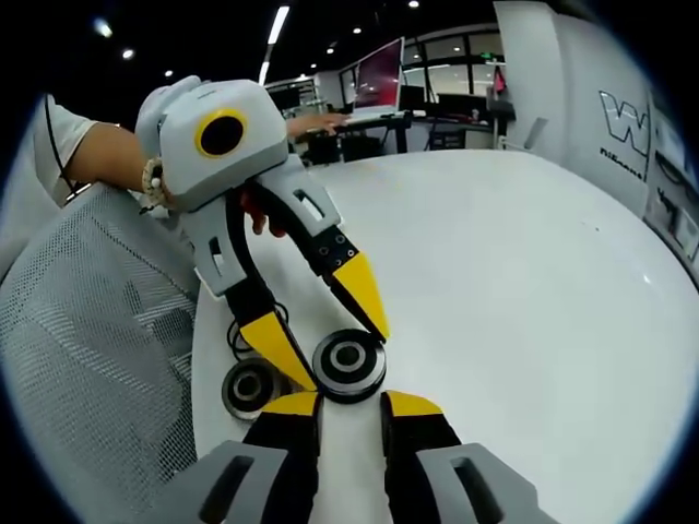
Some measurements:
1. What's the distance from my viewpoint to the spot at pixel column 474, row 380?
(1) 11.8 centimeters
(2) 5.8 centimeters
(1)
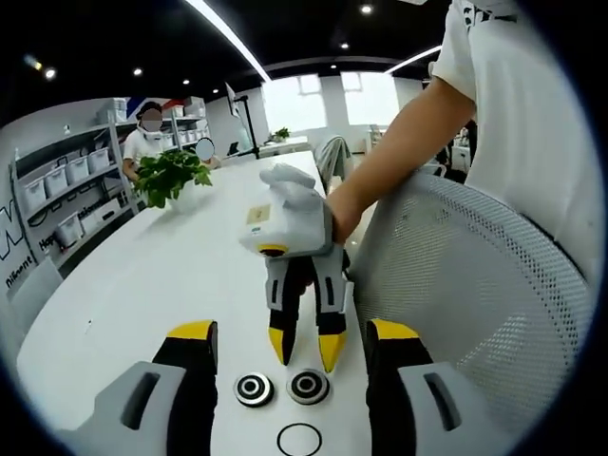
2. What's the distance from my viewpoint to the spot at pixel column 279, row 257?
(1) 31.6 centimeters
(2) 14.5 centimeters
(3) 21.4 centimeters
(3)
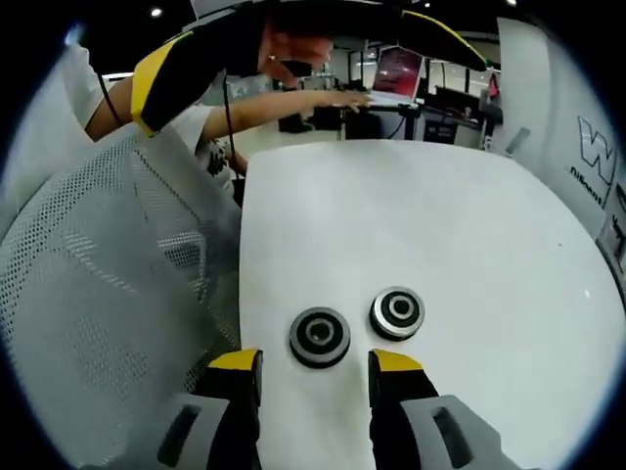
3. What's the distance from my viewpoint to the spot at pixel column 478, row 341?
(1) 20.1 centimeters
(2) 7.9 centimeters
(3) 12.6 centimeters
(3)
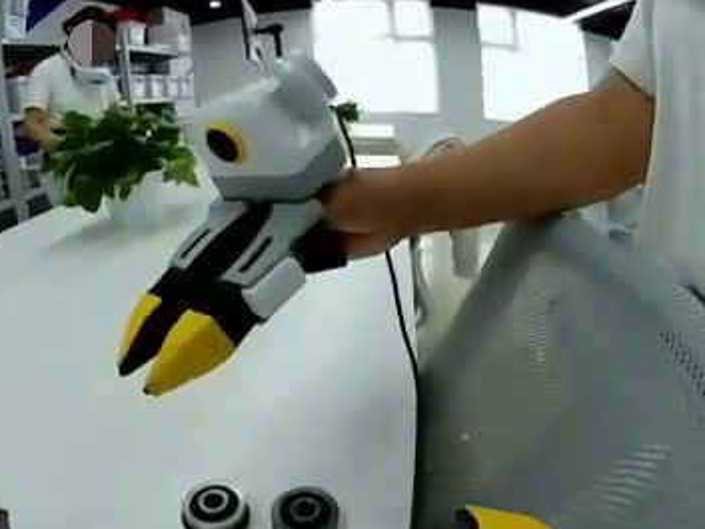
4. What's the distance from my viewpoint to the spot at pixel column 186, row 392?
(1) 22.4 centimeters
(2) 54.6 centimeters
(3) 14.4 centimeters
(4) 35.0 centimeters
(4)
